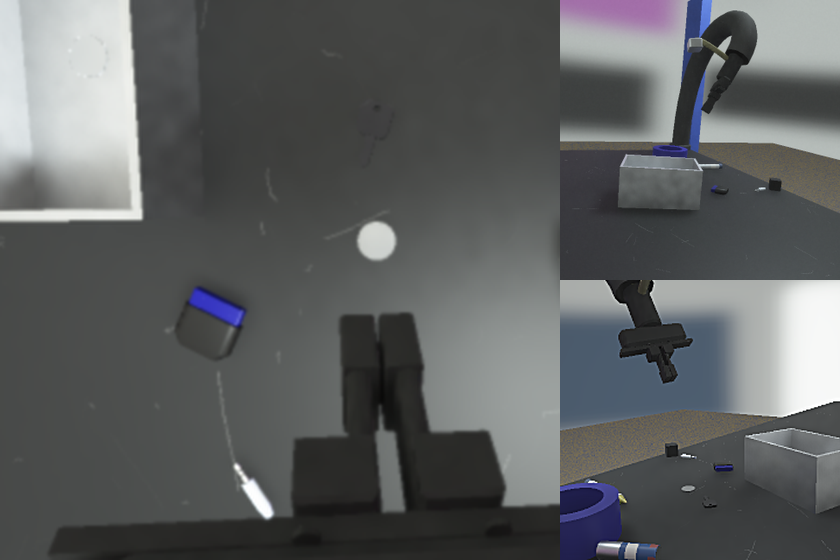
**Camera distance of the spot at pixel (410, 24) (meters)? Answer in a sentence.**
The camera sees the spot at pixel (410, 24) at a depth of 0.310 m.

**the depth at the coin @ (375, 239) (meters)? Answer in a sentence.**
The coin @ (375, 239) appears at a camera distance of 0.328 m.

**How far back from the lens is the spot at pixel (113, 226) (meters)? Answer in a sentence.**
Seen from the camera, the spot at pixel (113, 226) lies at a depth of 0.370 m.

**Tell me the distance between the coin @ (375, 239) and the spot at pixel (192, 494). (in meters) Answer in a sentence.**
distance from the coin @ (375, 239) to the spot at pixel (192, 494) is roughly 0.205 m

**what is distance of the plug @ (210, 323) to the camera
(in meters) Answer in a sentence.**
Along the camera's viewing axis, the plug @ (210, 323) is 0.349 m out.

